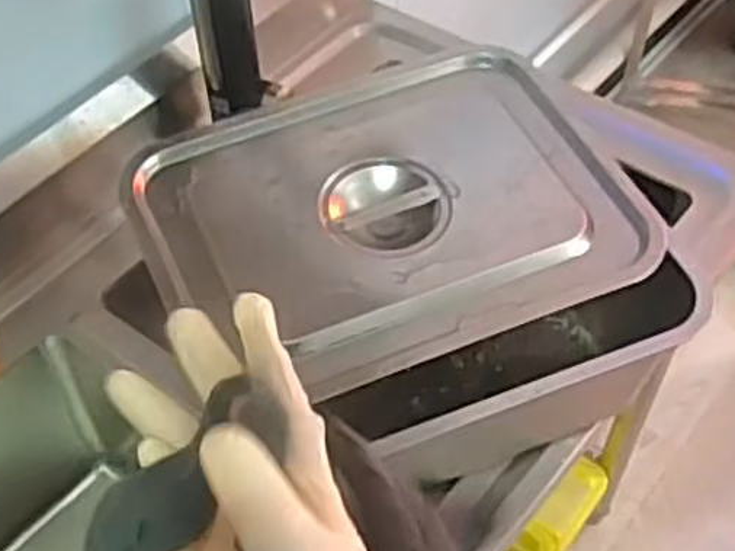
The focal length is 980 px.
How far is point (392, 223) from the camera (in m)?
0.774
